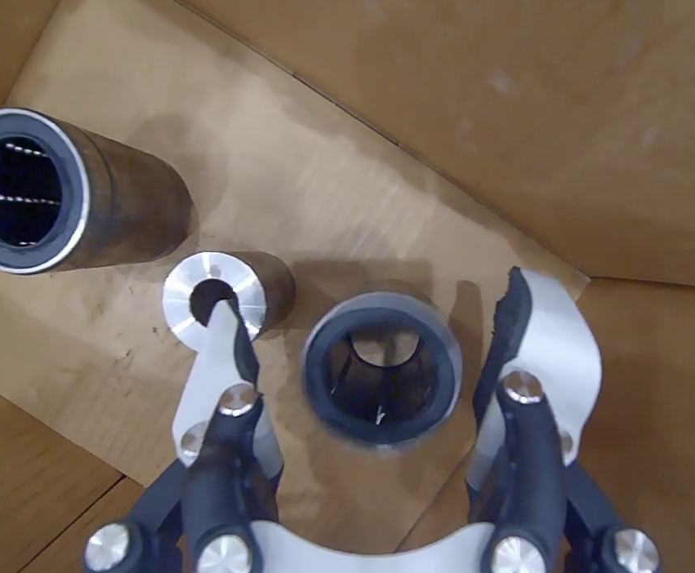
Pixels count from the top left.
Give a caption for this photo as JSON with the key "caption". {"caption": "A two-fingered gripper above hollow metal cylinders in a cardboard box"}
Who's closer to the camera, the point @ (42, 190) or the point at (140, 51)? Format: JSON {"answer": "point @ (42, 190)"}
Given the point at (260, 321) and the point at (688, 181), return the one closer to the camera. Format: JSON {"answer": "point at (688, 181)"}
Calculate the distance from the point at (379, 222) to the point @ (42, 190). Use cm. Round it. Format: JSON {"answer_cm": 13}
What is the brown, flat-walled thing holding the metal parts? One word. Box
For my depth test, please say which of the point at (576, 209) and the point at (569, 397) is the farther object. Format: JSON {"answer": "point at (576, 209)"}
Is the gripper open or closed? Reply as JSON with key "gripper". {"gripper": "open"}
